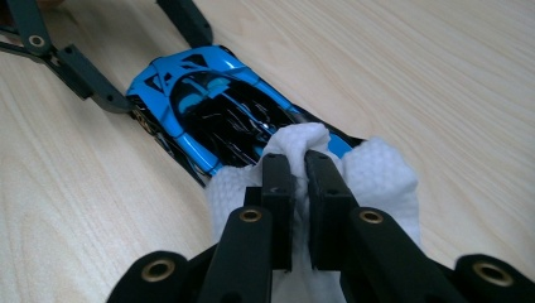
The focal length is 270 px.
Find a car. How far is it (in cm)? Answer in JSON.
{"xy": [211, 110], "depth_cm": 14.2}
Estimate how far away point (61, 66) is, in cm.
13.1
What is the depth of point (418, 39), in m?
0.23
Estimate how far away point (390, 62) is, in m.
0.21
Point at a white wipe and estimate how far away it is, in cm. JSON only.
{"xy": [380, 178], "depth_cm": 8.9}
